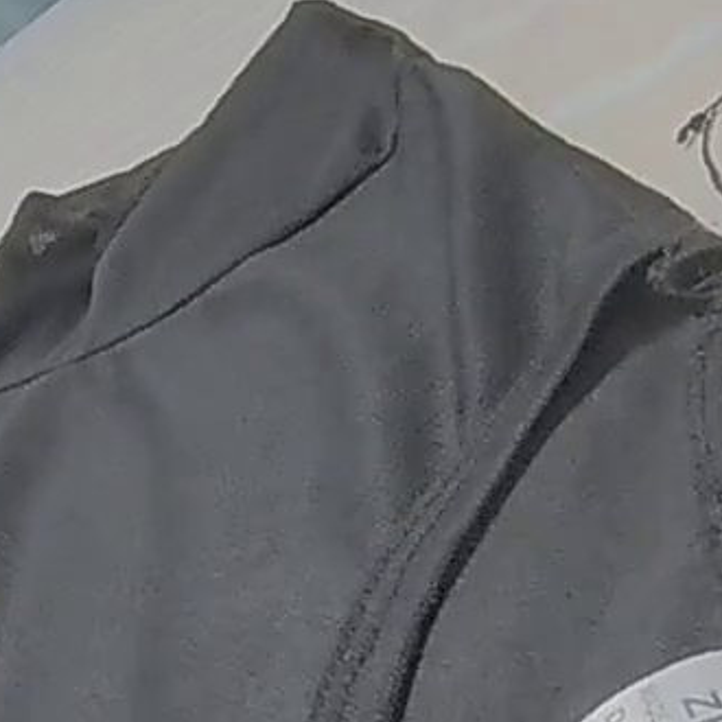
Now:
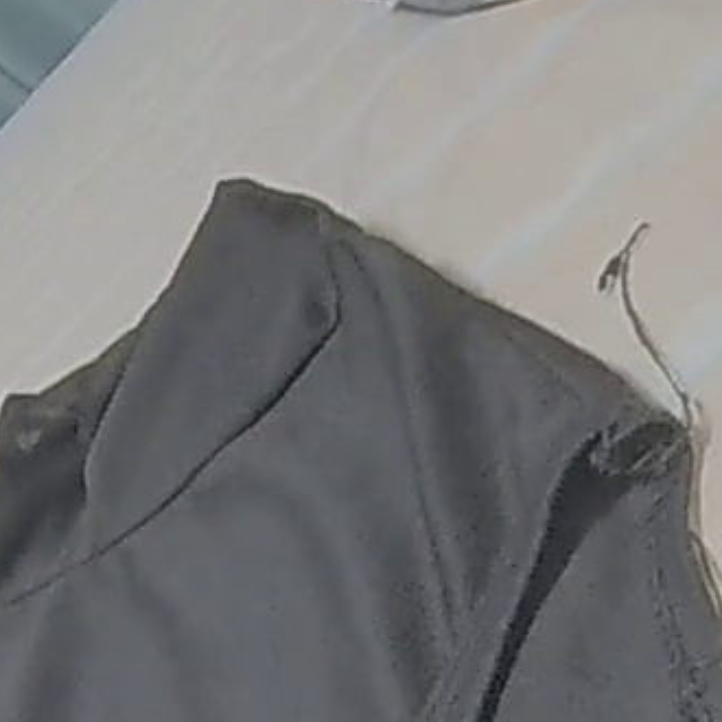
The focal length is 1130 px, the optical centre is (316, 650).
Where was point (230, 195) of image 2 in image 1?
[306, 14]
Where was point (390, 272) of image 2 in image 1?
[460, 99]
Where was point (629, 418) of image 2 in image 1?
[692, 242]
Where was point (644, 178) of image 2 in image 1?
out of view
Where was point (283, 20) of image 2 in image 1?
out of view
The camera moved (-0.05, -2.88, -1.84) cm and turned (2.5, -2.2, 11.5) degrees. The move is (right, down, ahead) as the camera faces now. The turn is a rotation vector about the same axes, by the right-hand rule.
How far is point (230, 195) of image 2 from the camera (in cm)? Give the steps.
In image 1: (306, 14)
Lens distortion: too large to triangulate
Depth ≈ 32.2 cm
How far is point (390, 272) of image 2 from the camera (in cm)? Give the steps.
In image 1: (460, 99)
Lens distortion: too large to triangulate
Depth ≈ 26.0 cm
